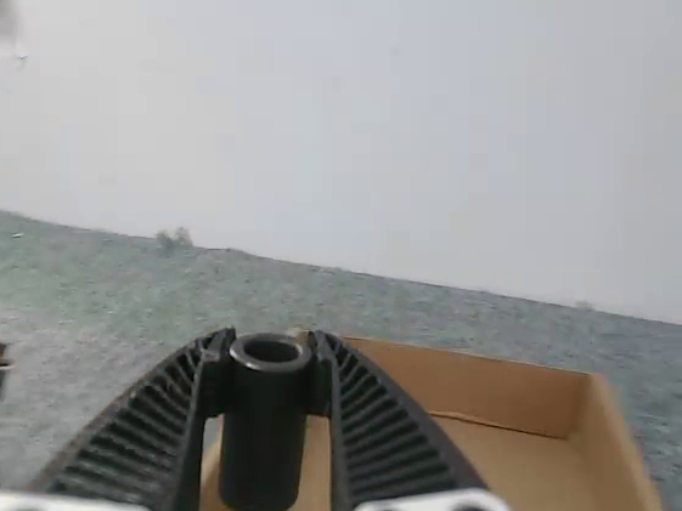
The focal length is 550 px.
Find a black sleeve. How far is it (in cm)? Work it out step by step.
Pixel: (265, 425)
Edges: (223, 421), (305, 426)
Size in pixels = √((305 - 223)² + (426 - 421)²) = 82 px
True size ≈ 1.7 cm
Depth = focal length × true size / size in pixels = 550 × 1.7 / 82 = 11.4 cm
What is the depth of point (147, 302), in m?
0.415
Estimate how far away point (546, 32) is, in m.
0.355
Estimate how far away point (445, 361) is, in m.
0.274
